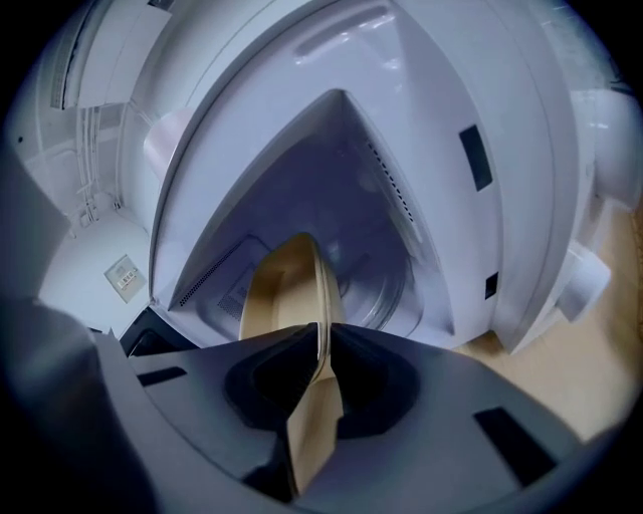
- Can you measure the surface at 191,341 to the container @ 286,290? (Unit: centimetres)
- About 17.1 centimetres.
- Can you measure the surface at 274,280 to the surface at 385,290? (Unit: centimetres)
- About 14.8 centimetres.
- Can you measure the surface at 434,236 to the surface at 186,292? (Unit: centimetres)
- About 28.8 centimetres.
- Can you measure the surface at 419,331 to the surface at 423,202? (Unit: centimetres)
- About 13.2 centimetres.
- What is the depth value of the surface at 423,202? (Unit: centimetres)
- About 4.9 centimetres.
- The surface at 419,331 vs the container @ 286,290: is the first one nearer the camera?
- Yes.
